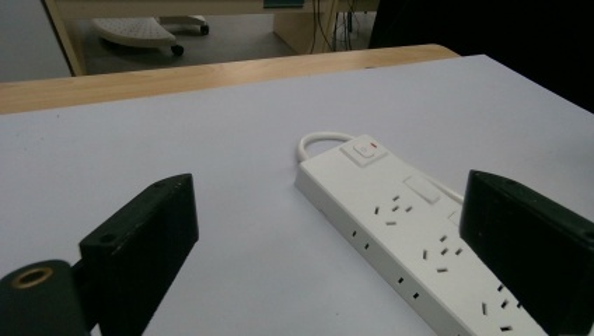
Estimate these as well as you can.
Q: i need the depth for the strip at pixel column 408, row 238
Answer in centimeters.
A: about 21 cm
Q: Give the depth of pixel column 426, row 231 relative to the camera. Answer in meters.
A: about 0.22 m
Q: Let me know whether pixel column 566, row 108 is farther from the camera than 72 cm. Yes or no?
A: no
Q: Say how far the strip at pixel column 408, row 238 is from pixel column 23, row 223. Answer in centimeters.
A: about 26 cm
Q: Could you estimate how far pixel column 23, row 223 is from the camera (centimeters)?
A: about 20 cm
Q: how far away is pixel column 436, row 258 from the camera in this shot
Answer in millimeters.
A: about 204 mm
